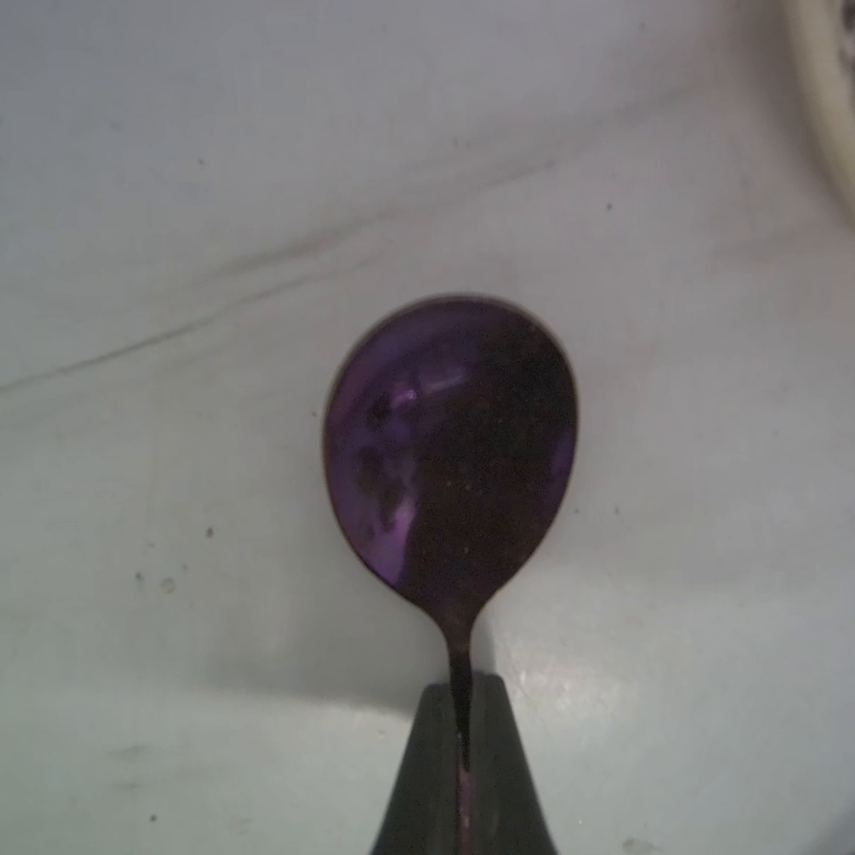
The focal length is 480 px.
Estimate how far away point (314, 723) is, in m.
0.095
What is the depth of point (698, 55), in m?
0.072
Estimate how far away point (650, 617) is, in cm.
9.5
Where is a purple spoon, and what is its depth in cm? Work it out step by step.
Pixel: (451, 414)
Opposite edges: (327, 480), (531, 552)
Apparent span = √((531 − 327)² + (552 − 480)²) = 216 px
True span ≈ 3.9 cm
Depth = focal length × true span / apparent span = 480 × 3.9 / 216 = 8.7 cm
